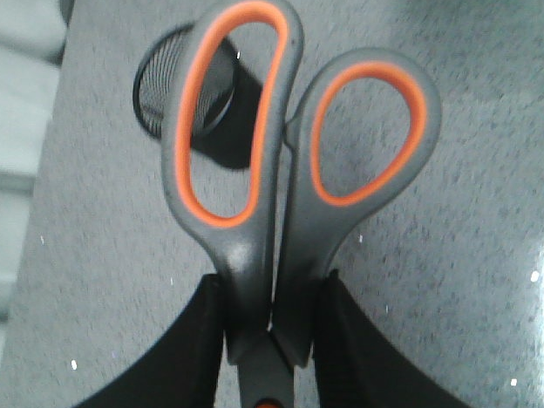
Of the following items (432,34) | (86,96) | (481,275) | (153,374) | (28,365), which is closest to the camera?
(153,374)

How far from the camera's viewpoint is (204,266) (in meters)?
0.384

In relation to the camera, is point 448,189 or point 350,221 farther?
point 448,189

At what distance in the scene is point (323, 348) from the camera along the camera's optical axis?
0.101 m

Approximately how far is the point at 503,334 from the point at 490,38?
0.707ft

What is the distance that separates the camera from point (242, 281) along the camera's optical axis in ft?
0.371

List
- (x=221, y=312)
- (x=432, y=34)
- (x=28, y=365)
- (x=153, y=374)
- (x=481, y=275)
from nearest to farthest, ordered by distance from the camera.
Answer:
(x=153, y=374), (x=221, y=312), (x=481, y=275), (x=432, y=34), (x=28, y=365)

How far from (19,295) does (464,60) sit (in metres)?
0.480

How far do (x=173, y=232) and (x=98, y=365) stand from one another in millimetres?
141

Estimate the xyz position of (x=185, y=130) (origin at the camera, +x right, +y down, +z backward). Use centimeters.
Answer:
(-2.3, -1.9, -11.3)

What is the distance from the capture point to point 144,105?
1.058 ft

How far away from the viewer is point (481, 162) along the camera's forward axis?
0.313 m

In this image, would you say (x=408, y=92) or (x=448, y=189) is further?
(x=448, y=189)

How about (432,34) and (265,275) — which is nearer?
(265,275)

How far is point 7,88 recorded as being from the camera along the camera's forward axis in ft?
1.437

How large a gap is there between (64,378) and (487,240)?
39.4cm

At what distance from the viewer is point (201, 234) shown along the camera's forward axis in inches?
4.42

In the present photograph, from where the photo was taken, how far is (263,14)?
0.365ft

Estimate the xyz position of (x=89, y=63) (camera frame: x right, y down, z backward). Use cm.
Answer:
(-20.6, -15.9, -48.4)

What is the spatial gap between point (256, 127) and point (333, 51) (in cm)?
29.1

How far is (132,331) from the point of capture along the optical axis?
40.1 centimetres

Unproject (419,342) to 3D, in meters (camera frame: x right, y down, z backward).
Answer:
(0.104, 0.097, -0.310)

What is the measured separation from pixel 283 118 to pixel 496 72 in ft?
0.903
